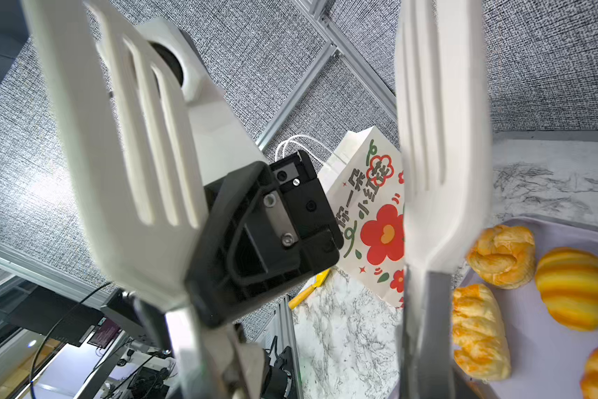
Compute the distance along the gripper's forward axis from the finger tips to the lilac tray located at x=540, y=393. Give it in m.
I'd say 0.088 meters.

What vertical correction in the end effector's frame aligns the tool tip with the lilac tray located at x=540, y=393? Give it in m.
Go 0.208 meters down.

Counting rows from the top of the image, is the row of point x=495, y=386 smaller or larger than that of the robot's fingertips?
The row number is larger for point x=495, y=386.

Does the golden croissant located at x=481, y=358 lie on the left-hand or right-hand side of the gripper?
Right, I think.

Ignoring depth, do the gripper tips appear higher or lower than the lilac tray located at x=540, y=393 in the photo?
The gripper tips are higher in the photo.

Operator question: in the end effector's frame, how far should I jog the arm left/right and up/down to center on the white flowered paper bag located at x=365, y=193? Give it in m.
Go 0.061 meters right and 0.075 meters down.

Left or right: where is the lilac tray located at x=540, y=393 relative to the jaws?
The answer is right.

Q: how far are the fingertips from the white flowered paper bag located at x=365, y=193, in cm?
It's 31.7 centimeters.

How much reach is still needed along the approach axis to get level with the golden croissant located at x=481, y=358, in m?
0.118 meters.

